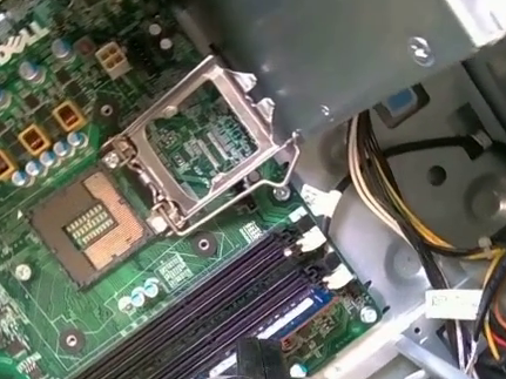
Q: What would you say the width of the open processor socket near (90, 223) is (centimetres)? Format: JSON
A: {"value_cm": 3.9}
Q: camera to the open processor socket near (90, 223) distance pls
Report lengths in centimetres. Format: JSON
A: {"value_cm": 21.1}
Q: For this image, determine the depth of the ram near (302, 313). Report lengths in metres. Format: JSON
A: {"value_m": 0.193}
